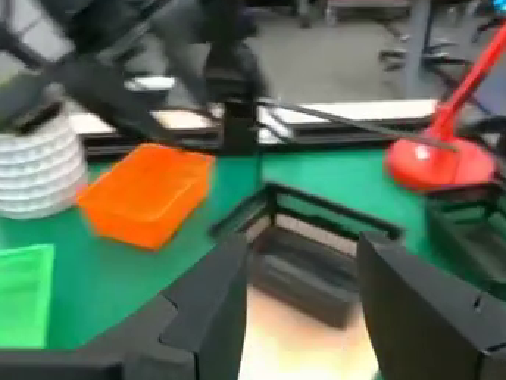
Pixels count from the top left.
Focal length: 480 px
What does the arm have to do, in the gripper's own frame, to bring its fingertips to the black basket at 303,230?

right: 0.039 m / down: 0.181 m / forward: 0.352 m

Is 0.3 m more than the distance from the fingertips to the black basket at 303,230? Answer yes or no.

no

